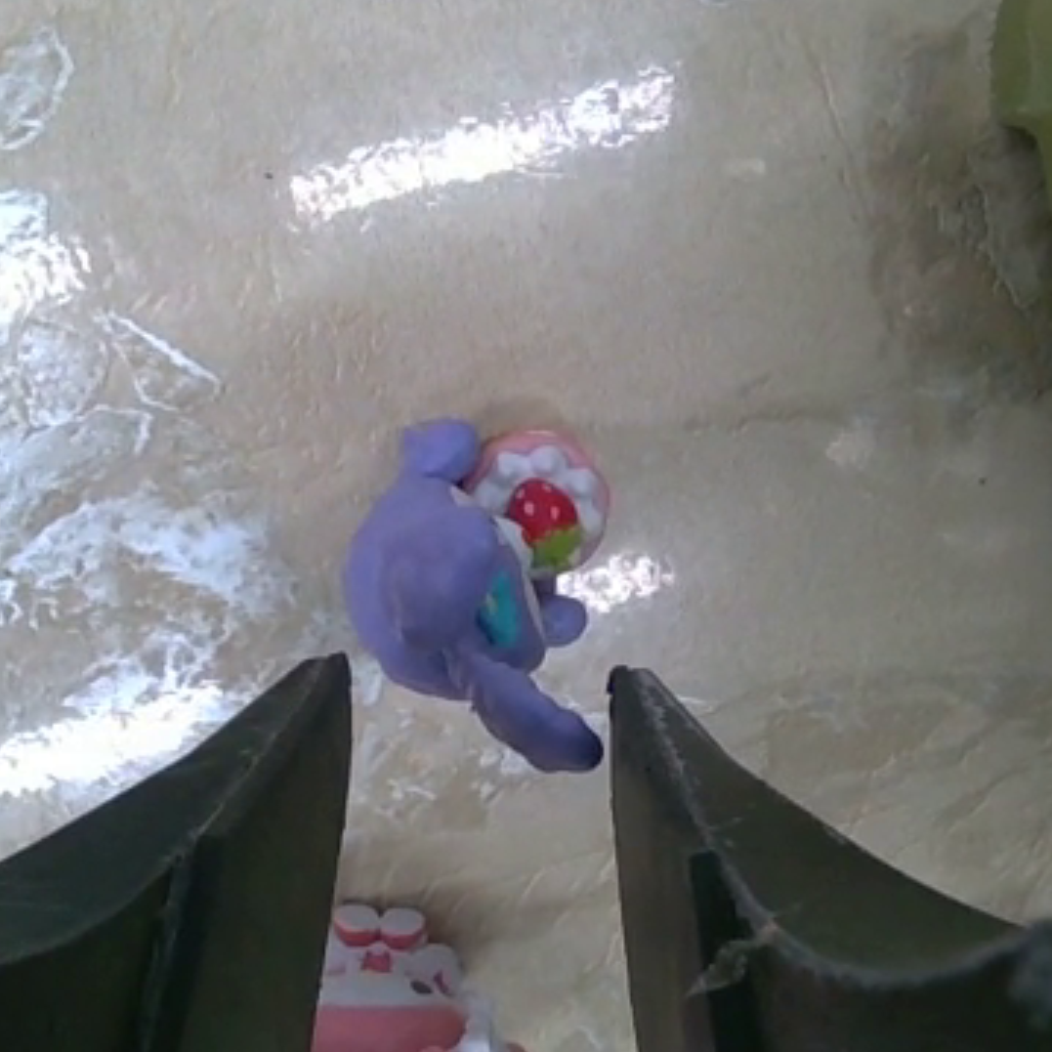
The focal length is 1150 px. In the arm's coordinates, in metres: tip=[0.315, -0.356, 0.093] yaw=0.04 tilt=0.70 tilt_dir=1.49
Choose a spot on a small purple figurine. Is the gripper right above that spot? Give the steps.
Small purple figurine: at (479, 605)
Spot straight below the gripper: (477, 693)
Error right in the image ≈ 0.001 m
Error up in the image ≈ 0.009 m
Image right, in the arm's axes = (cos(yaw), sin(yaw)) = (cos(0.04), sin(0.04)) = (0.999, 0.040)
Image up, in the arm's axes = (-sin(yaw), cos(yaw)) = (-0.040, 0.999)
Move = error right * image right + error up * image up = 0.001 * (0.999, 0.040) + 0.009 * (-0.040, 0.999) = (0.001, 0.009) m
New position = tip + move = (0.315, -0.356) + (0.001, 0.009) = (0.316, -0.347) m
Length of the move = sqrt(0.001^2 + 0.009^2) = 0.009 m
Lined up (within 0.02 m)? 0.009 < 0.02, so yes
